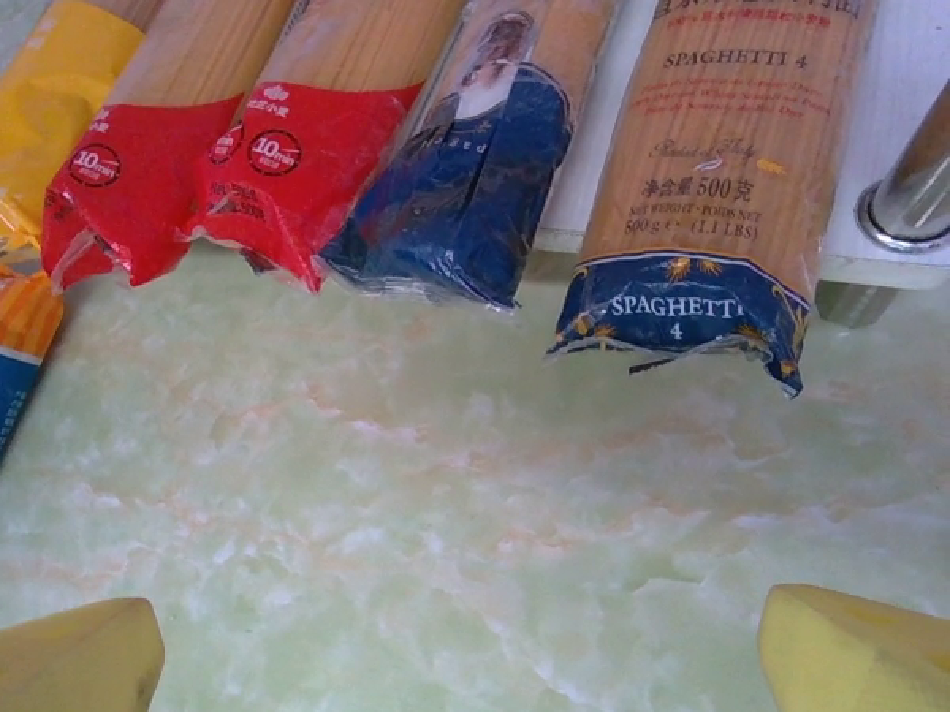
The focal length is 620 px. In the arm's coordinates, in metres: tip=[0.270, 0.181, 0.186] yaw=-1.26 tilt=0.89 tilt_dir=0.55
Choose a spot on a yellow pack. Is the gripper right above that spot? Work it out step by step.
Yellow pack: at (29, 122)
Spot straight below the gripper: (584, 641)
Error right in the image ~ -0.233 m
Error up in the image ~ 0.241 m
Image right, in the arm's axes = (cos(yaw), sin(yaw)) = (cos(-1.26), sin(-1.26)) = (0.306, -0.952)
Image up, in the arm's axes = (-sin(yaw), cos(yaw)) = (0.952, 0.306)
Move = error right * image right + error up * image up = -0.233 * (0.306, -0.952) + 0.241 * (0.952, 0.306) = (0.158, 0.296) m
Target = tip + move = (0.270, 0.181) + (0.158, 0.296) = (0.428, 0.477) m
Distance to move = sqrt(0.158**2 + 0.296**2) = 0.336 m
Lined up (within 0.02 m)? 0.336 >= 0.02, so no
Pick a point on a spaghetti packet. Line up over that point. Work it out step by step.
Spaghetti packet: at (719, 182)
Spot straight below the gripper: (584, 641)
Error right in the image ~ 0.067 m
Error up in the image ~ 0.129 m
Image right, in the arm's axes = (cos(yaw), sin(yaw)) = (cos(-1.26), sin(-1.26)) = (0.306, -0.952)
Image up, in the arm's axes = (-sin(yaw), cos(yaw)) = (0.952, 0.306)
Move = error right * image right + error up * image up = 0.067 * (0.306, -0.952) + 0.129 * (0.952, 0.306) = (0.143, -0.024) m
Target = tip + move = (0.270, 0.181) + (0.143, -0.024) = (0.413, 0.157) m
Distance to move = sqrt(0.143**2 + (-0.024)**2) = 0.145 m
Already lined up (within 0.02 m)? 0.145 >= 0.02, so no
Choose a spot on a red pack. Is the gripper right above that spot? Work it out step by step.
Red pack: at (279, 182)
Spot straight below the gripper: (584, 641)
Error right in the image ~ -0.088 m
Error up in the image ~ 0.165 m
Image right, in the arm's axes = (cos(yaw), sin(yaw)) = (cos(-1.26), sin(-1.26)) = (0.306, -0.952)
Image up, in the arm's axes = (-sin(yaw), cos(yaw)) = (0.952, 0.306)
Move = error right * image right + error up * image up = -0.088 * (0.306, -0.952) + 0.165 * (0.952, 0.306) = (0.130, 0.134) m
Target = tip + move = (0.270, 0.181) + (0.130, 0.134) = (0.400, 0.315) m
Distance to move = sqrt(0.130**2 + 0.134**2) = 0.187 m
Lined up (within 0.02 m)? 0.187 >= 0.02, so no
